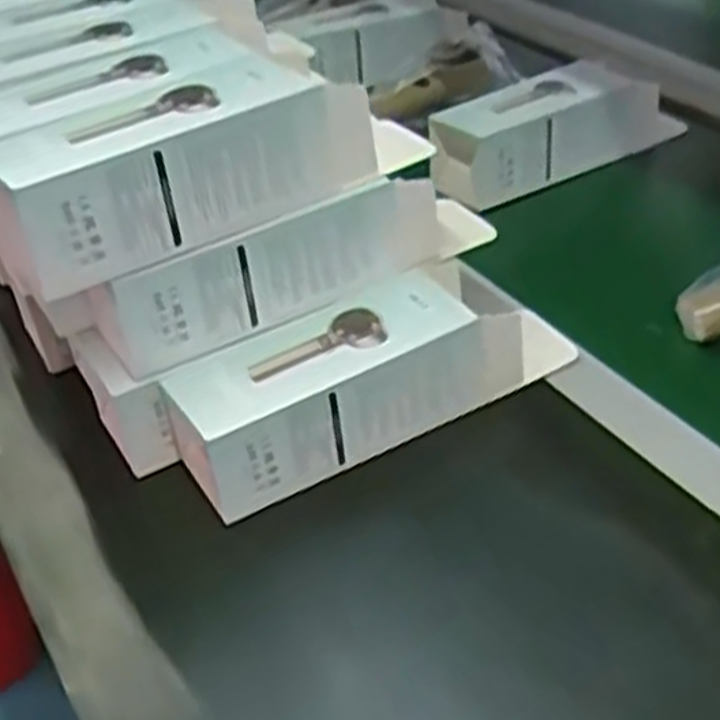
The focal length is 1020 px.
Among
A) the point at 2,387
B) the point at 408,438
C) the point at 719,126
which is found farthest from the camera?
the point at 719,126

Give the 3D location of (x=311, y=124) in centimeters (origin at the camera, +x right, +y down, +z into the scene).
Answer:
(-2.4, -11.8, 51.5)

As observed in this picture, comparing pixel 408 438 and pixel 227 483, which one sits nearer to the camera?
pixel 227 483

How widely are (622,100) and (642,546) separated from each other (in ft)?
1.434

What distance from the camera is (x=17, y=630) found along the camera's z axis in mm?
1292

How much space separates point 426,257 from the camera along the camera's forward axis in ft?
1.903

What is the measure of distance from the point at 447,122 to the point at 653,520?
0.382 metres

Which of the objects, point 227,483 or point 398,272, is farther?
point 398,272

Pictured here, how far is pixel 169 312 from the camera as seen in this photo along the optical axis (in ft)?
1.664

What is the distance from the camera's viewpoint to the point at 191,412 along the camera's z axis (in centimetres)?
49.9

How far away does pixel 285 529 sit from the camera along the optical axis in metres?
0.522

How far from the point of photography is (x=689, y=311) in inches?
23.98

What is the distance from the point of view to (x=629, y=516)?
0.495 metres

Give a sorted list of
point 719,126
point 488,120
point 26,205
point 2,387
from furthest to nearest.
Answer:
point 719,126 → point 488,120 → point 2,387 → point 26,205

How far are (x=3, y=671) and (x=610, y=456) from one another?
3.420ft

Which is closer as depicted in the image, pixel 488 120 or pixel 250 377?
pixel 250 377

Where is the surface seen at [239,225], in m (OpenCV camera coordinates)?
(-0.060, -0.067, 0.512)

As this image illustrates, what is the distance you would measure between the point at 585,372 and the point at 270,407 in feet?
0.634

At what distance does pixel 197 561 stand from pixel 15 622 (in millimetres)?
874

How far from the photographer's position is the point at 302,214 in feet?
1.740

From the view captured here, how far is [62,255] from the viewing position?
463 mm

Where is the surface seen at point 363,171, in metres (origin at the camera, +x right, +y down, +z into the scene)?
(0.002, -0.099, 0.540)

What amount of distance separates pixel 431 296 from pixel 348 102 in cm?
11.4
